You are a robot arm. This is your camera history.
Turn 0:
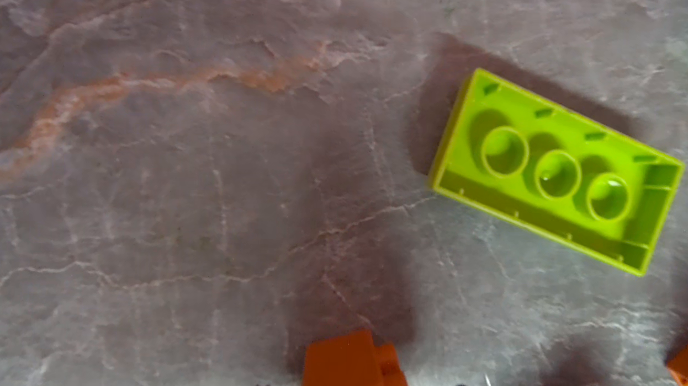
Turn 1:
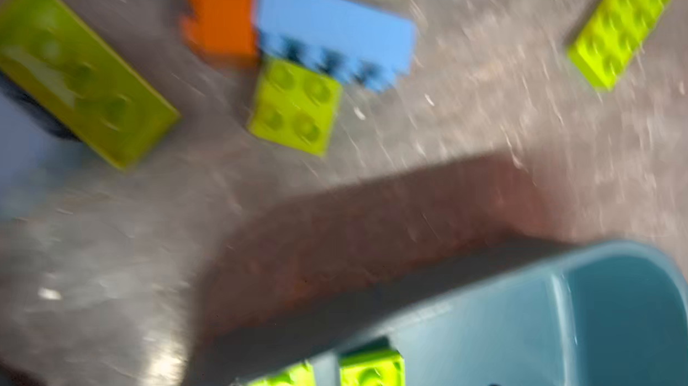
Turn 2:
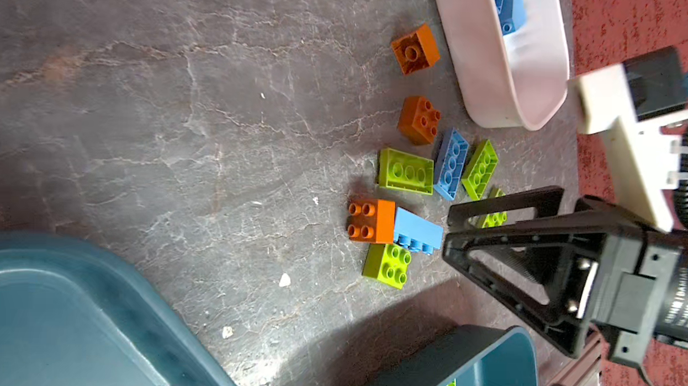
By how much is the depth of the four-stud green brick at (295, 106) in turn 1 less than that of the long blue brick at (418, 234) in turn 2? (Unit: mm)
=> 158
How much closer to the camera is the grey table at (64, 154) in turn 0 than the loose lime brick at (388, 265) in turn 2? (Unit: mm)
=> 205
